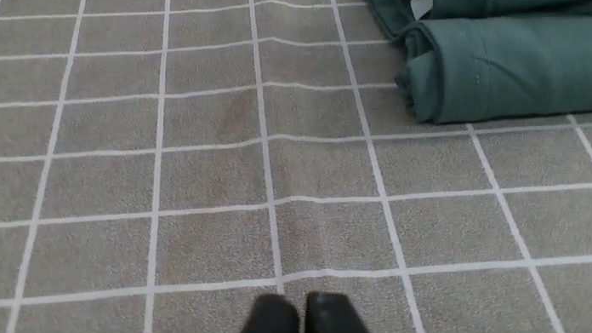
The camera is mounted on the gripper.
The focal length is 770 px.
[request] Please report the distance between the lens and the spot at (498, 288). Answer in m. Just the number.
[reply] 0.283
[request] Please report the distance between the lens and the spot at (425, 238). Answer in m. Just the number.
[reply] 0.301
[request] Please report the distance between the lens and the spot at (495, 103). Answer in m. Just the number.
[reply] 0.342
[request] Please report the distance between the lens and the spot at (479, 57). Answer in m. Just the number.
[reply] 0.336
